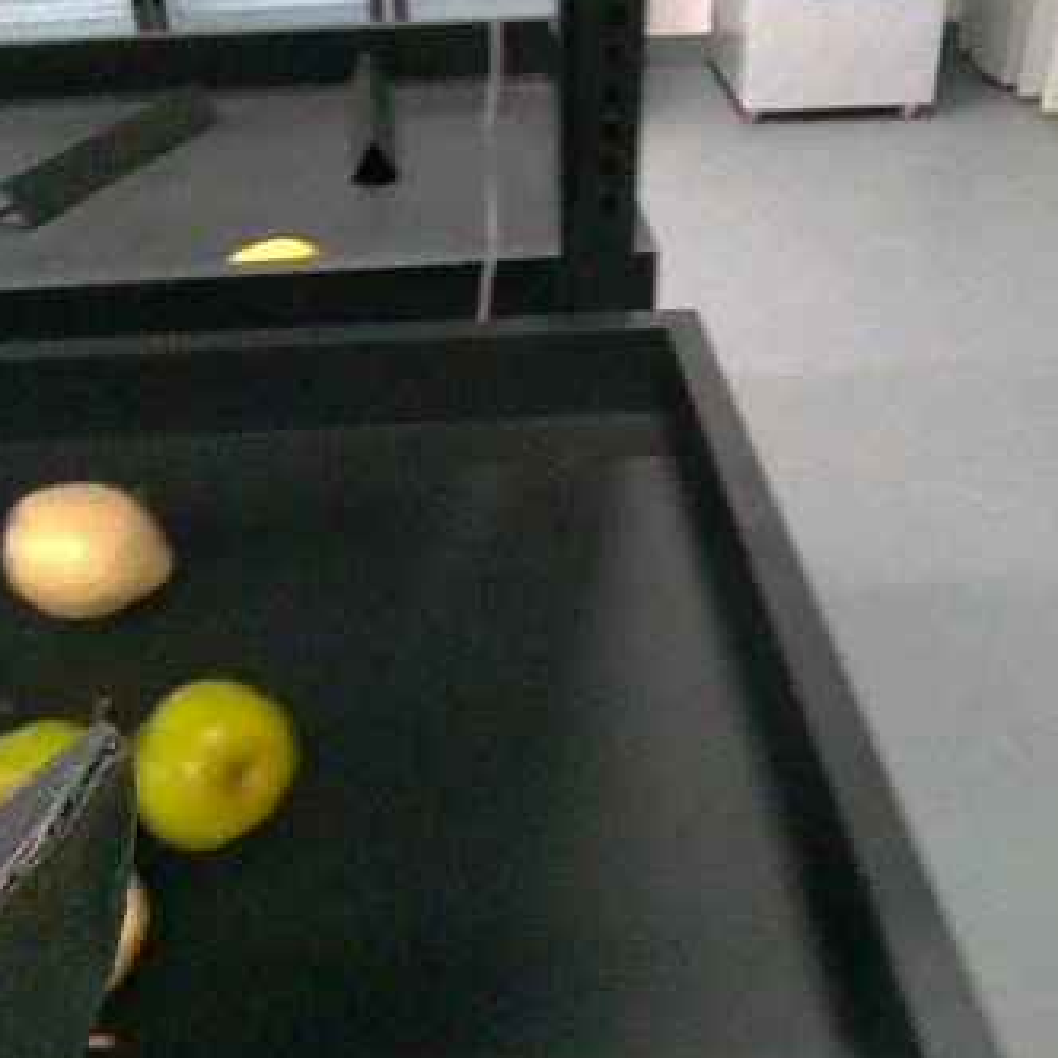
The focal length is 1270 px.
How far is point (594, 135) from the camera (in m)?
0.89
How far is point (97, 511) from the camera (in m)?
0.75
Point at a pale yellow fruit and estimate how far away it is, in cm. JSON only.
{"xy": [84, 546], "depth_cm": 73.3}
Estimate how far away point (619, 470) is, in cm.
88.3
